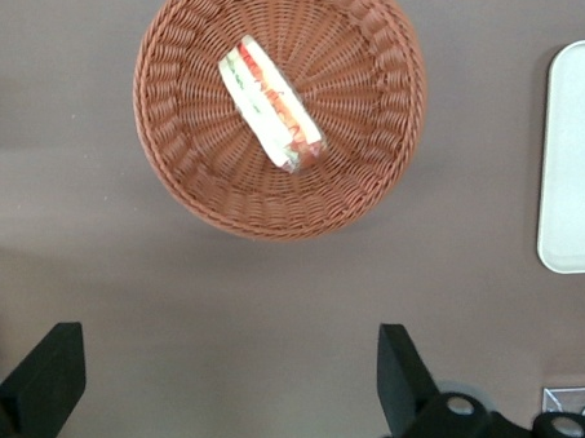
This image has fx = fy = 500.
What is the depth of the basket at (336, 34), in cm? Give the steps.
Physical size ≈ 29.1 cm
Opposite edges: (134, 93), (425, 93)
Size in the image = 425 - 134 = 291 px
Depth = focal length · physical size / size in the image = 500 · 29.1 / 291 = 50.0 cm
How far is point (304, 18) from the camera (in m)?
0.529
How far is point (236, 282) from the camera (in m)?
0.607
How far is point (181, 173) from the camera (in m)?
0.536
